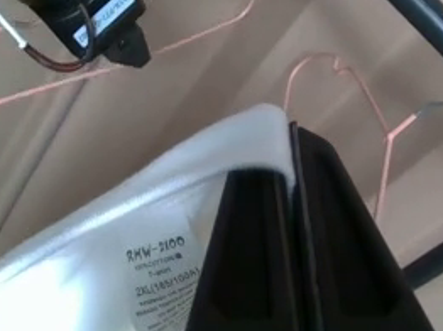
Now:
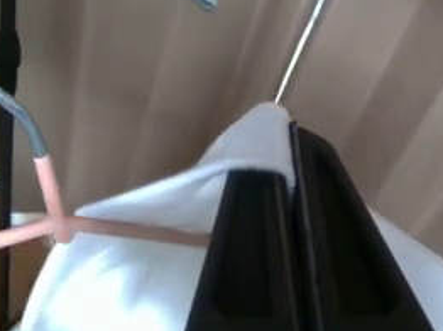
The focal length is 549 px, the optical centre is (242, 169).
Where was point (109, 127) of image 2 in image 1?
out of view
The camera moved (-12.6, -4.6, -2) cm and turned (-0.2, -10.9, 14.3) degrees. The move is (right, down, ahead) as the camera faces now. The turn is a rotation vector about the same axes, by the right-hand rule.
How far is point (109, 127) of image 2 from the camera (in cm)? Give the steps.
Match in image 1: out of view, so can't triangulate
Depth: about 101.0 cm
